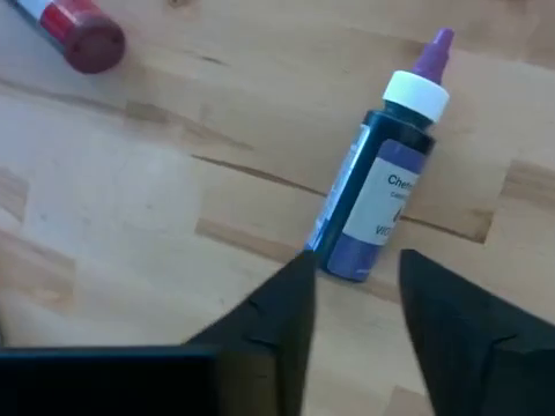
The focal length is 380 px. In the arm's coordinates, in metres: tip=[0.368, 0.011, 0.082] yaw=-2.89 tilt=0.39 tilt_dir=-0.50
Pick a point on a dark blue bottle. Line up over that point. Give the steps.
Dark blue bottle: at (375, 207)
Where the gripper would land: (395, 230)
Gap right in the picture ≈ -0.008 m
Gap up in the picture ≈ 0.012 m
Picture right, in the arm's axes = (cos(yaw), sin(yaw)) = (cos(-2.89), sin(-2.89)) = (-0.969, -0.249)
Picture up, in the arm's axes = (-sin(yaw), cos(yaw)) = (0.249, -0.969)
Move = gap right × picture right + gap up × picture up = -0.008 × (-0.969, -0.249) + 0.012 × (0.249, -0.969) = (0.011, -0.010) m
Target = tip + move = (0.368, 0.011) + (0.011, -0.010) = (0.379, 0.001) m
Distance to move = √(0.011² + (-0.010)²) = 0.015 m
Already lined up (within 0.02 m)? 0.015 < 0.02, so yes
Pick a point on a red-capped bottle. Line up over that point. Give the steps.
Red-capped bottle: at (72, 23)
Where the gripper would land: (395, 230)
Gap right in the picture ≈ -0.171 m
Gap up in the picture ≈ 0.106 m
Picture right, in the arm's axes = (cos(yaw), sin(yaw)) = (cos(-2.89), sin(-2.89)) = (-0.969, -0.249)
Picture up, in the arm's axes = (-sin(yaw), cos(yaw)) = (0.249, -0.969)
Move = gap right × picture right + gap up × picture up = -0.171 × (-0.969, -0.249) + 0.106 × (0.249, -0.969) = (0.192, -0.060) m
Target = tip + move = (0.368, 0.011) + (0.192, -0.060) = (0.560, -0.049) m
Distance to move = √(0.192² + (-0.060)²) = 0.201 m
Already lined up (within 0.02 m)? 0.201 ≥ 0.02, so no
